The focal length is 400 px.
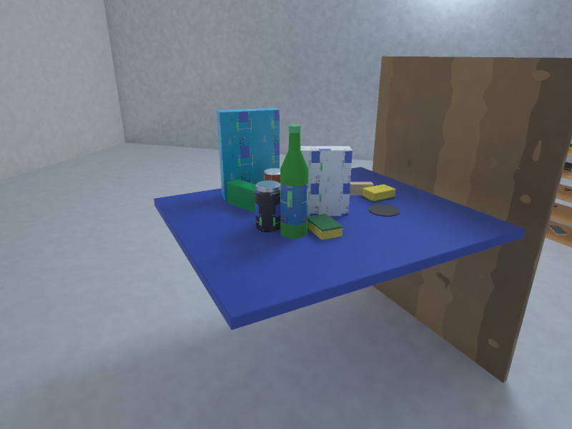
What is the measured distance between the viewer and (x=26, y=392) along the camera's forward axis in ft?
4.480

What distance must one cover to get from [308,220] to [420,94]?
744mm

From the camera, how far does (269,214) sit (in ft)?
3.625

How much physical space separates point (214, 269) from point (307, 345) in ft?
2.625

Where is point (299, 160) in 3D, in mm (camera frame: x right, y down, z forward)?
(34, -139, 1028)

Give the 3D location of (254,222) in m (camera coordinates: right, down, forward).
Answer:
(-0.096, 0.023, 1.201)

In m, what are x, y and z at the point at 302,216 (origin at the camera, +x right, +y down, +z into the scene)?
(0.045, 0.005, 1.078)

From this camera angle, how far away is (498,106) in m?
1.241

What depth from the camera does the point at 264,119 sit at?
1.319 m

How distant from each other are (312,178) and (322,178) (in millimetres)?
30

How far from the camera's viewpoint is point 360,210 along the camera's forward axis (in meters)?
1.289

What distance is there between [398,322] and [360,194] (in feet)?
2.137

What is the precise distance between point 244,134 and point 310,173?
0.927 feet

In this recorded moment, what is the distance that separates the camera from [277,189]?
3.588ft

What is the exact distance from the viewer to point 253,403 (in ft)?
4.342

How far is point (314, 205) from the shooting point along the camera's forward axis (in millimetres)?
1230

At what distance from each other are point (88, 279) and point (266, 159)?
128.1 cm

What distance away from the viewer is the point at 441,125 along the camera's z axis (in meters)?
1.447

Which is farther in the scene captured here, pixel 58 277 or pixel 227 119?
pixel 58 277

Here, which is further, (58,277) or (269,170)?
(58,277)
